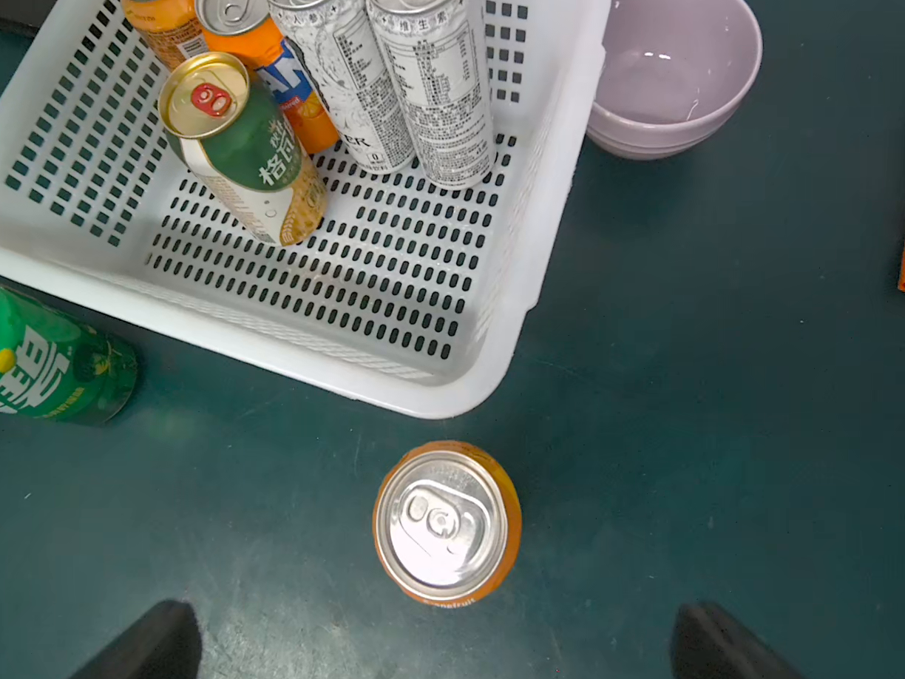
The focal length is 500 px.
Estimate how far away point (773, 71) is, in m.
0.370
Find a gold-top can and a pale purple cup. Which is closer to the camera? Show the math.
Gold-top can: pixel (446, 524), depth ~ 20.5 cm
Pale purple cup: pixel (684, 32), depth ~ 34.2 cm
Compare the depths: 20.5 < 34.2
Answer: gold-top can
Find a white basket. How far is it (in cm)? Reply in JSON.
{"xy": [383, 312], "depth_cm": 35.8}
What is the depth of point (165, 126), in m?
0.273
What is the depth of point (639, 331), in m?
0.333
